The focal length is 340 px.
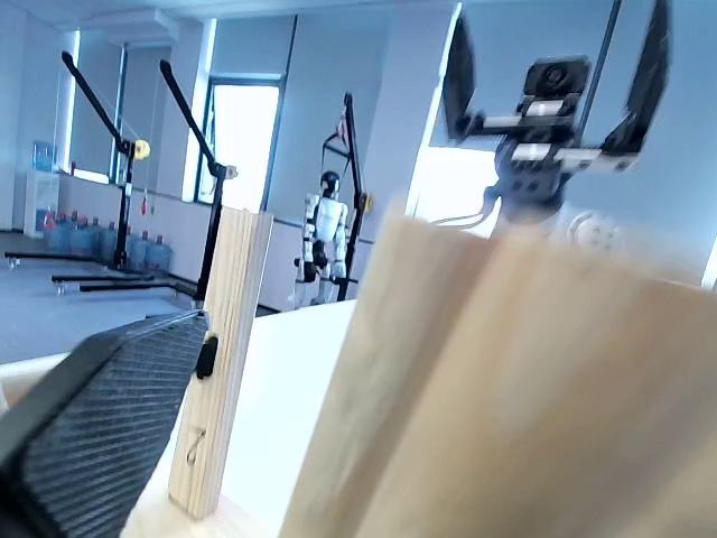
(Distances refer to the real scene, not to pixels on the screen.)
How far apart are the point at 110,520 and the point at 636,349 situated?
14.1 cm

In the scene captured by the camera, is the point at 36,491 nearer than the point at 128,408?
Yes

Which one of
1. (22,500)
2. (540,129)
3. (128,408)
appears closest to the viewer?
(22,500)

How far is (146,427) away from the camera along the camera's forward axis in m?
0.071

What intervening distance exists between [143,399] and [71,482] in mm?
20

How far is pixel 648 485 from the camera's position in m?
0.107

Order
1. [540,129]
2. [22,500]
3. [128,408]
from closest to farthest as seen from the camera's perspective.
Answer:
[22,500], [128,408], [540,129]

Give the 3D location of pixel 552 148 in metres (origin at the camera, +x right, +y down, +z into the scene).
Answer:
(0.132, -0.099, 0.231)

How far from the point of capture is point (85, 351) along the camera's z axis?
6.0cm

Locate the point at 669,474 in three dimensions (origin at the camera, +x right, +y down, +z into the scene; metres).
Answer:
(0.097, 0.056, 0.105)

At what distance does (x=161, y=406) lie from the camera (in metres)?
0.077

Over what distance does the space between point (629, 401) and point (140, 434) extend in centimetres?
13.4

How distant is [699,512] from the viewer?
101 millimetres

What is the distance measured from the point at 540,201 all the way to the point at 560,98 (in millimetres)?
68

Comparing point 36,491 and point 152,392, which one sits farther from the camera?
point 152,392

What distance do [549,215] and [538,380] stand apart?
0.205 meters

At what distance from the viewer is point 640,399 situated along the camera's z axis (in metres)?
0.106

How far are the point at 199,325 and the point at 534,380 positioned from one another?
0.107 m

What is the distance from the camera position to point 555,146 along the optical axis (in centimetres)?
23.0

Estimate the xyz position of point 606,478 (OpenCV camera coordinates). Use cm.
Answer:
(8.0, 5.9, 10.9)

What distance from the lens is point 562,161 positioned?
9.23 inches

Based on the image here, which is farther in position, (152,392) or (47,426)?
(152,392)

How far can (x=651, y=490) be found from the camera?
0.107 metres
